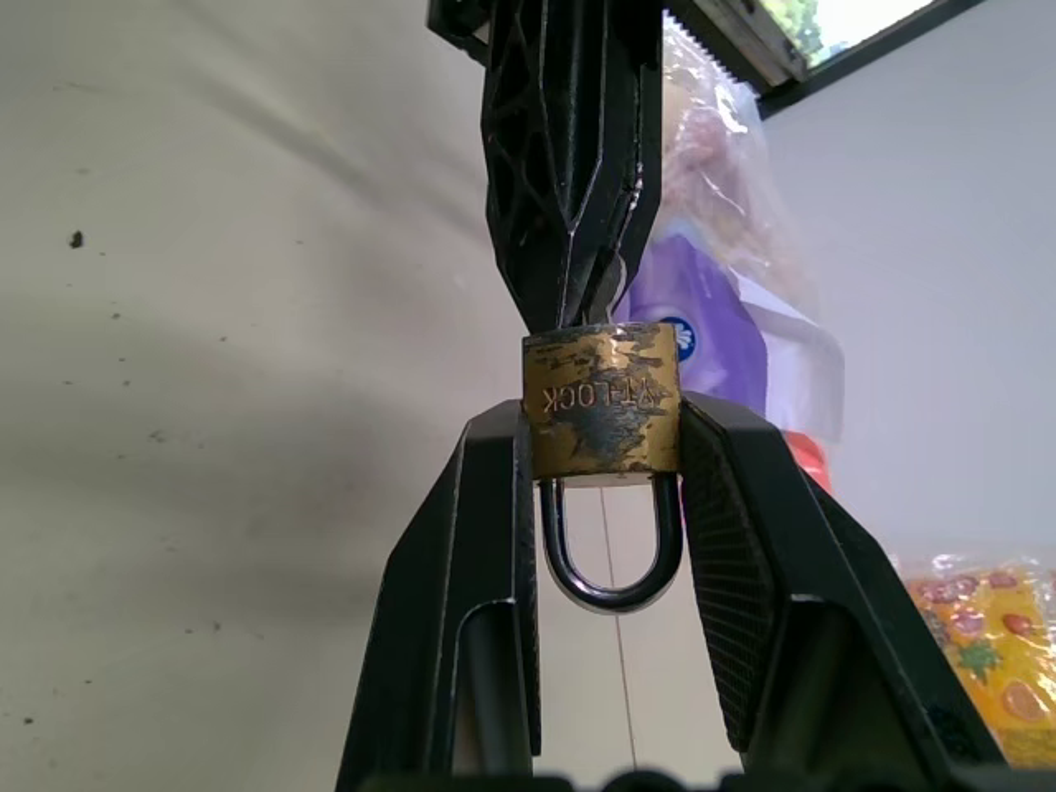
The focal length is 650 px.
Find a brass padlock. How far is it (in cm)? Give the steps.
Position in the image: (603, 396)
Edges: (601, 325), (601, 482)
Apparent size = 482 - 325 = 157 px
True size ≈ 2.3 cm
Depth = focal length × true size / apparent size = 650 × 2.3 / 157 = 9.5 cm
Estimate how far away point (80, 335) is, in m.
0.152
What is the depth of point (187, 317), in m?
0.175
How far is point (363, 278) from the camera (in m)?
0.234
